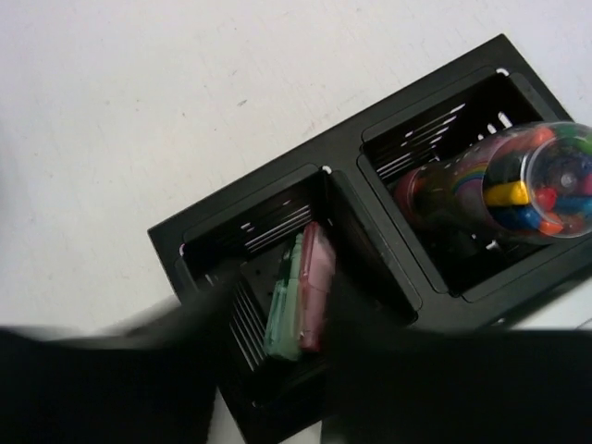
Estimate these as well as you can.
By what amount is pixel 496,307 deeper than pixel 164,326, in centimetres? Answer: About 6.3 cm.
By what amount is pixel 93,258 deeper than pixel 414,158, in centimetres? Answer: About 6.9 cm.
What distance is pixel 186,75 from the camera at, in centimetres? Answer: About 32.6 cm.
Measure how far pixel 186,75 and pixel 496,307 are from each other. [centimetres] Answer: About 30.7 cm.
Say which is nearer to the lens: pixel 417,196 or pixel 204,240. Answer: Pixel 204,240.
